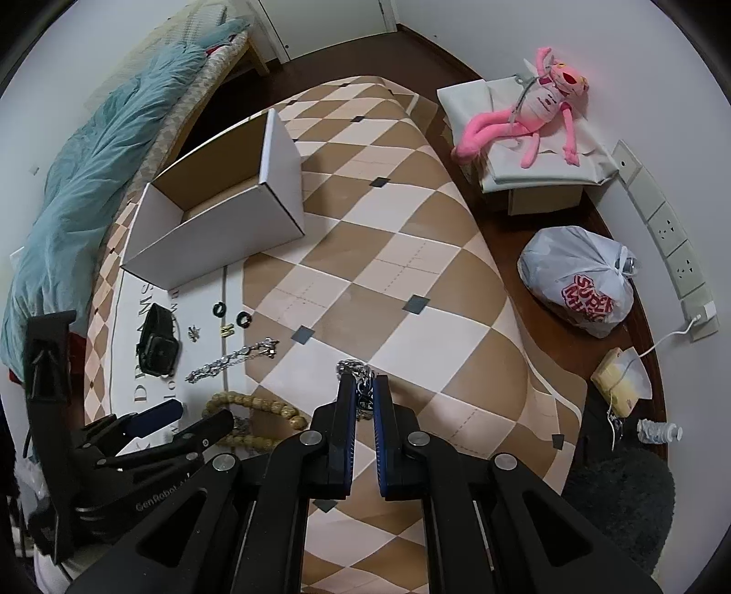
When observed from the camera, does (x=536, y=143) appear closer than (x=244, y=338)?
No

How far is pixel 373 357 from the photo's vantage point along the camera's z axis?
0.600 feet

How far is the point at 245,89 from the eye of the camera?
1.427 meters

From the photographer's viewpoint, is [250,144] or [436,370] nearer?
[436,370]

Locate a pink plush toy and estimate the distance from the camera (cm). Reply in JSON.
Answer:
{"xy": [539, 110], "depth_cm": 44.0}

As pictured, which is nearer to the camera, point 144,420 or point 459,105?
point 144,420

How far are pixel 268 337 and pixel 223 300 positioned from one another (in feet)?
0.216

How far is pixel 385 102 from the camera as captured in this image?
27.5cm

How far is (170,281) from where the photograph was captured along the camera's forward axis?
0.244 m

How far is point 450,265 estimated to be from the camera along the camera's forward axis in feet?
0.609

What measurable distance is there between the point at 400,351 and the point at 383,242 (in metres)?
0.084

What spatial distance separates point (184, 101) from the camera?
61.4 centimetres

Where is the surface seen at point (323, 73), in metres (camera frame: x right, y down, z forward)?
(-0.235, -1.404, 1.214)

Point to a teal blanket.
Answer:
[82, 174]

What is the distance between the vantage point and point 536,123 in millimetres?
477

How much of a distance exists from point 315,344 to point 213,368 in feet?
0.322

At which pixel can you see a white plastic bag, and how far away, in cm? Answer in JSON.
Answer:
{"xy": [580, 283], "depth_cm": 41.1}

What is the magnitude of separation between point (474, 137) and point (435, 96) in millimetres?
687

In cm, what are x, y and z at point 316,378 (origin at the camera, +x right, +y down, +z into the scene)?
(-3.2, 4.6, 18.9)

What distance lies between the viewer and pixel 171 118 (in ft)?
1.829

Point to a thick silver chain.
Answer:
[359,373]
